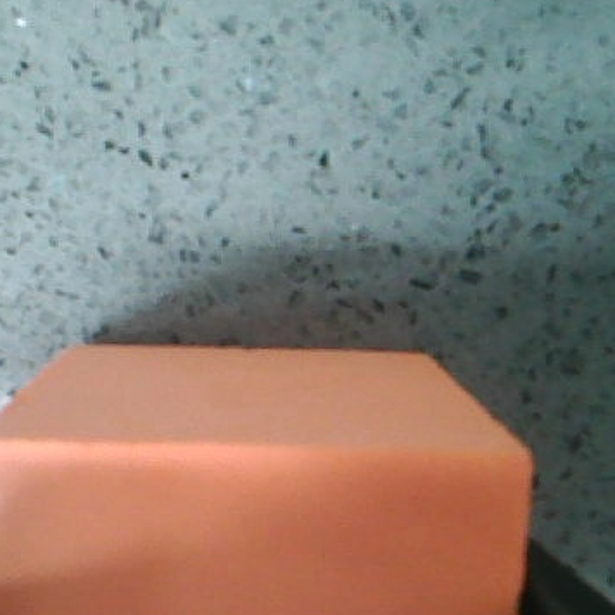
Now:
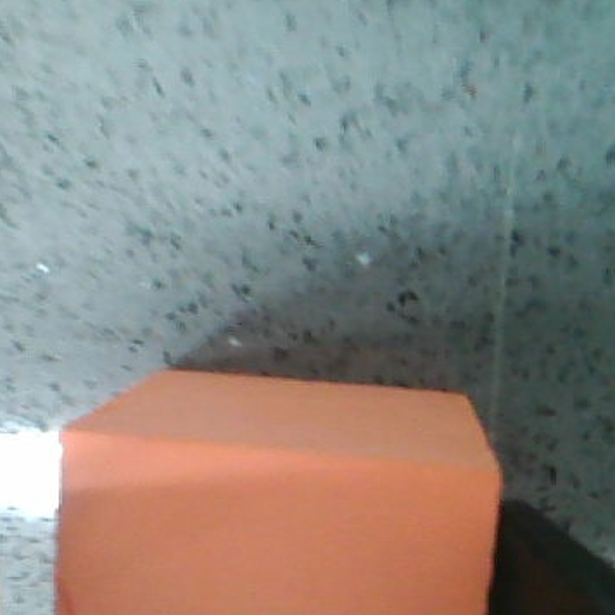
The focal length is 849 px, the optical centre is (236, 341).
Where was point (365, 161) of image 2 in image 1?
out of view
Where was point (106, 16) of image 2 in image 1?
out of view
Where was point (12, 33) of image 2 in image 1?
out of view
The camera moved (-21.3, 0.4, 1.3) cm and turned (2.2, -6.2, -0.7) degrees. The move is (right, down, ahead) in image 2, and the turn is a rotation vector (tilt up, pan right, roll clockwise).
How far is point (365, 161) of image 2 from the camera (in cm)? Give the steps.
In image 1: out of view, so can't triangulate
Depth by eye ≈ 16.6 cm
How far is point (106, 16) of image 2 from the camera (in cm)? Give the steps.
In image 1: out of view, so can't triangulate
Depth by eye ≈ 17.1 cm
